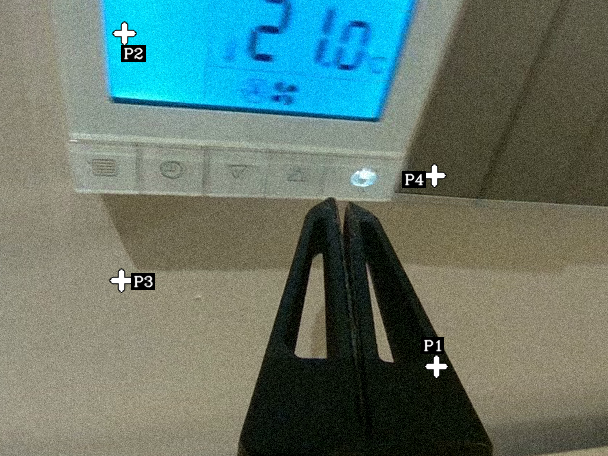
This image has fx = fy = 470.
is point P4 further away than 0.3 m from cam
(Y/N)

N

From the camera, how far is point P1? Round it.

Depth: 0.08 m.

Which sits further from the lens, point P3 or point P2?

Point P3, I'd say.

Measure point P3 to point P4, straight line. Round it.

Approximately 0.11 m.

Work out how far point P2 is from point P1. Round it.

About 0.09 m.

